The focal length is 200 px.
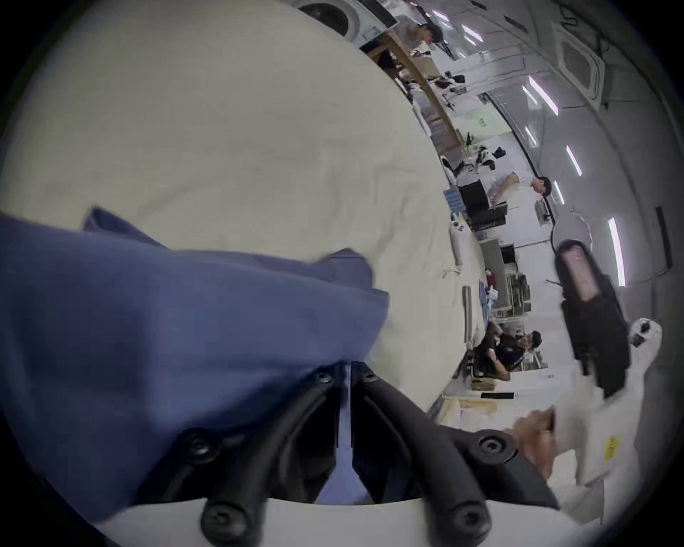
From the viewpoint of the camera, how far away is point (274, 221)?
0.118 m

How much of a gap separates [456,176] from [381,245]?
4304 mm

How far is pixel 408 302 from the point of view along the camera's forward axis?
9.33 inches

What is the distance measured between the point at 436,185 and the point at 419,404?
559 mm

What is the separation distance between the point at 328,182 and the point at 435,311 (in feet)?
0.855

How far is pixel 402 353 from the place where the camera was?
21.1 cm

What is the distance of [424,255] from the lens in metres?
0.304

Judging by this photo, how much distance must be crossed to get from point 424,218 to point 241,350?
1.148ft

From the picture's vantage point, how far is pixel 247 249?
0.103 m

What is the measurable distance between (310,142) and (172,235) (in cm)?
13.9

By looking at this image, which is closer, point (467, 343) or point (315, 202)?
point (315, 202)

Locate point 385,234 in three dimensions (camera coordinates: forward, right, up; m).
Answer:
(0.218, 0.048, 0.044)

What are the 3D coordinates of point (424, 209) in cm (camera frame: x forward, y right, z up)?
(35.3, 15.6, 12.2)

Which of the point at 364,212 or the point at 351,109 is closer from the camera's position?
the point at 364,212

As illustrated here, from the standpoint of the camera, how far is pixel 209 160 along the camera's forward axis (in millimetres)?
89

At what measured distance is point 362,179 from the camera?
0.670ft

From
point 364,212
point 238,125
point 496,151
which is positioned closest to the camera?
point 238,125

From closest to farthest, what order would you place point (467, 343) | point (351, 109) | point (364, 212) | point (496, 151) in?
point (364, 212) → point (351, 109) → point (467, 343) → point (496, 151)

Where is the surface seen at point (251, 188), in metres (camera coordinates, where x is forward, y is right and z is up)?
(0.109, -0.055, 0.052)

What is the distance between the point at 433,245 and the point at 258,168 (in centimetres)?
32.8

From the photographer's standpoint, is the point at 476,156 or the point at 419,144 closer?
the point at 419,144

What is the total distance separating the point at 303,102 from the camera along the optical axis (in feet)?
0.518

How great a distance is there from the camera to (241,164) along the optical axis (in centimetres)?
10.4
